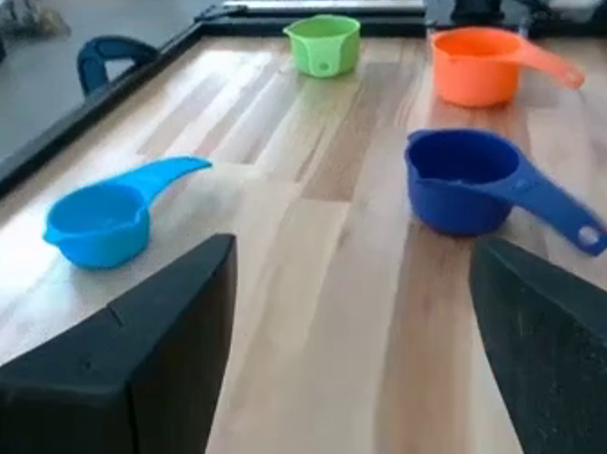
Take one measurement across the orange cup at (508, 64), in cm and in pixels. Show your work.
Physical size: about 11.9 cm
Opposite edges: (433, 69), (568, 61)
Apparent size = sqrt((568 - 433)^2 + (69 - 61)^2) = 135 px
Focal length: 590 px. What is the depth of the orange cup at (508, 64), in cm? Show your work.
Distance = focal length * physical size / apparent size = 590 * 11.9 / 135 = 52.0 cm
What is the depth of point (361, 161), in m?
0.48
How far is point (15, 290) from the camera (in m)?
0.37
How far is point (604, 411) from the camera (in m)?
0.07
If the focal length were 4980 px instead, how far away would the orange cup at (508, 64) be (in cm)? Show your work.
Distance = focal length * physical size / apparent size = 4980 * 11.9 / 135 = 439.0 cm
